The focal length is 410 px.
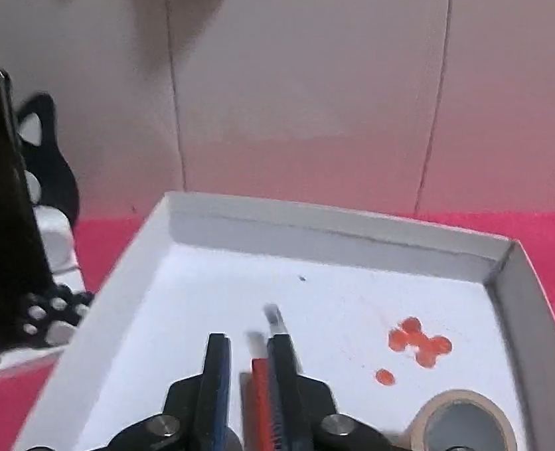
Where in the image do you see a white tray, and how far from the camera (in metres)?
[526, 295], 0.227 metres

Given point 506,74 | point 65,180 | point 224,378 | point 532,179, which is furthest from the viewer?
point 532,179

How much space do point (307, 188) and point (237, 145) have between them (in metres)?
0.065

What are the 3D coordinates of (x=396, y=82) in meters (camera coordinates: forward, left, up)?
(0.275, -0.087, 0.104)

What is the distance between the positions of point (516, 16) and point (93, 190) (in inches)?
14.09

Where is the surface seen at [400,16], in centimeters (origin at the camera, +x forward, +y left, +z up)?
(24.7, -8.7, 14.4)

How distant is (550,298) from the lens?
0.855 ft

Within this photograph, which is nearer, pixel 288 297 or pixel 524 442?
pixel 524 442

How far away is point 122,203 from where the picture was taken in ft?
0.990

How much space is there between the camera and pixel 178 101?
0.264 m

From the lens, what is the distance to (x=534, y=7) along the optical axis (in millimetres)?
244

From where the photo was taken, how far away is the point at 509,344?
0.226m

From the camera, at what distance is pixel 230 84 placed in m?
0.263

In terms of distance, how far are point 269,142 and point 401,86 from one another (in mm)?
106

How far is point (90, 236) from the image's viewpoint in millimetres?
289

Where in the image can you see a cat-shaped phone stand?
[51,242]

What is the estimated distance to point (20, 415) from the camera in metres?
0.166

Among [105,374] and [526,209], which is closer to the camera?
[105,374]

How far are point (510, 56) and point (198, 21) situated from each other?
0.237 metres
